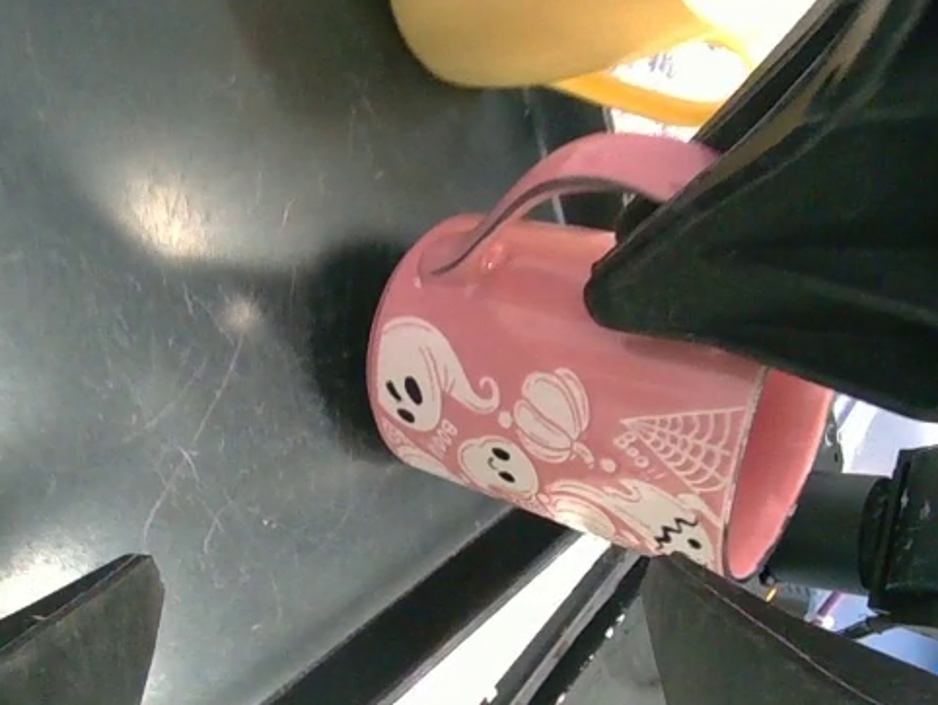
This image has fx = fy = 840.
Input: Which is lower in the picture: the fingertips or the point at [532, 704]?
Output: the point at [532, 704]
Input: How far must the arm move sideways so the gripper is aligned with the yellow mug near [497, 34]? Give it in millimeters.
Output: 26 mm right
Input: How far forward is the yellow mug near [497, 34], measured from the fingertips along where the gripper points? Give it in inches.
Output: approximately 7.1 in
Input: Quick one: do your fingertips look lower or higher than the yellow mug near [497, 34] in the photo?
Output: lower
